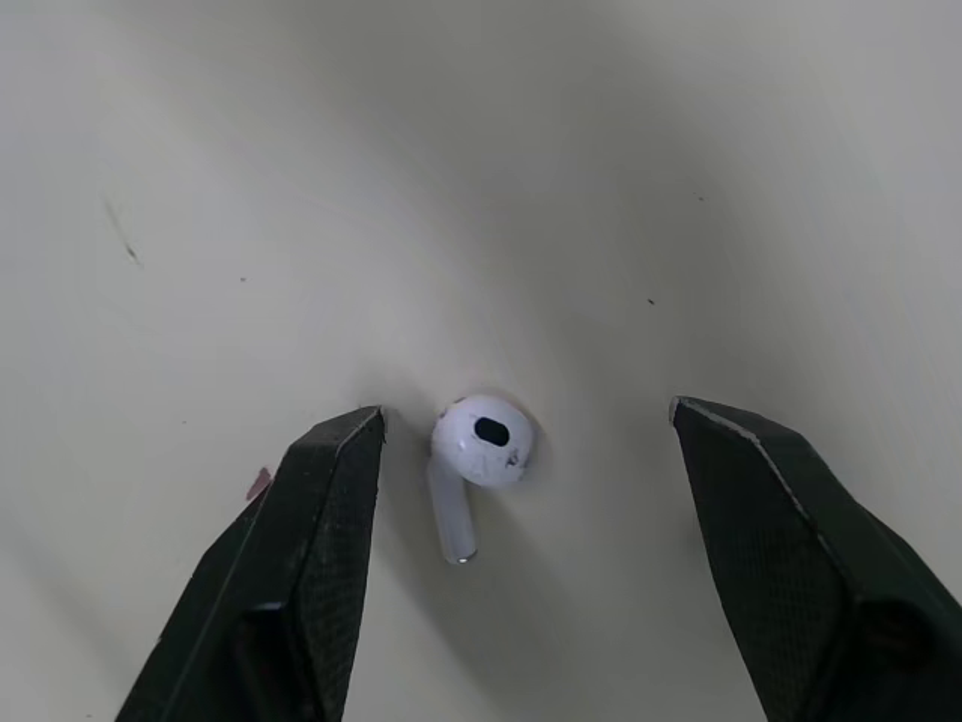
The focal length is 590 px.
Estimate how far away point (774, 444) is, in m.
0.075
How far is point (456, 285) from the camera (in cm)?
10.2
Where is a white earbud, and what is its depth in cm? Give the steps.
Position in the image: (483, 439)
Endpoints: (436, 521), (507, 402)
Apparent size = sqrt((507 - 436)**2 + (521 - 402)**2) = 139 px
Real size ~ 2.5 cm
Depth = focal length * real size / apparent size = 590 * 2.5 / 139 = 10.6 cm
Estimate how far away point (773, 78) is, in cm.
9.8
